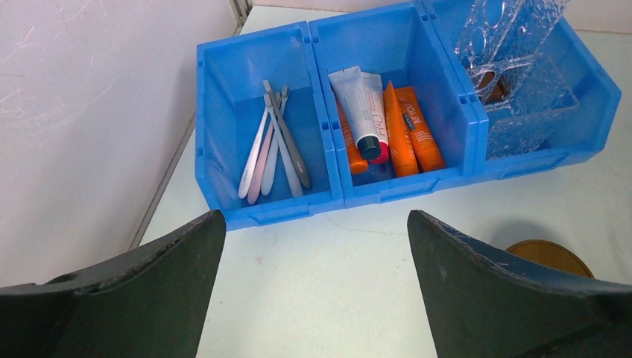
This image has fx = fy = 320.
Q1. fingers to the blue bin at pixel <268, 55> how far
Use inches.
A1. Around 14.5 in

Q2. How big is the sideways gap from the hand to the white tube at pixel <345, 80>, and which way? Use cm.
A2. Right 4.3 cm

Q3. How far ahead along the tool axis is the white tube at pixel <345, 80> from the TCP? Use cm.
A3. Around 33.6 cm

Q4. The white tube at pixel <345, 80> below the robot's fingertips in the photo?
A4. No

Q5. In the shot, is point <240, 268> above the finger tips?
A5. No

